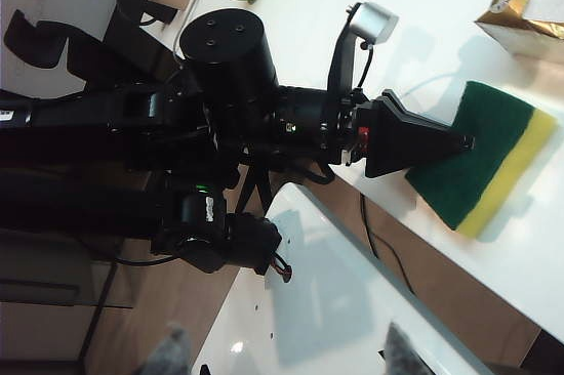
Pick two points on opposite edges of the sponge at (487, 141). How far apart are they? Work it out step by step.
Physical span ≈ 10.2 cm
Opposite edges: (438, 215), (517, 97)
Apparent span = sqrt((517 - 438)^2 + (215 - 97)^2) = 142 px
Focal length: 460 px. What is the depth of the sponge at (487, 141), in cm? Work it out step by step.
Depth = focal length * physical span / apparent span = 460 * 10.2 / 142 = 33.0 cm
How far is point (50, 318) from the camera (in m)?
4.12
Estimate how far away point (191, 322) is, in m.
2.72
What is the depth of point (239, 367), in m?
0.56
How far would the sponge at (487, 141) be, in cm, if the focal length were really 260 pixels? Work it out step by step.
Depth = focal length * physical span / apparent span = 260 * 10.2 / 142 = 18.7 cm
